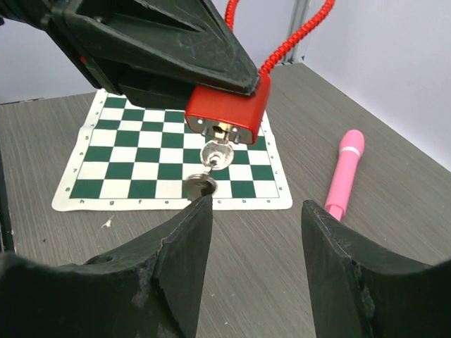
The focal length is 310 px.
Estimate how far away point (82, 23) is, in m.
0.124
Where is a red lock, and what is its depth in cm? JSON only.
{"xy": [223, 114], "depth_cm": 13.3}
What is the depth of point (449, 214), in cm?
51.9
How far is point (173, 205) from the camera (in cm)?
43.1
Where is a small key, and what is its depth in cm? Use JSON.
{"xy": [217, 151], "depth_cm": 14.0}
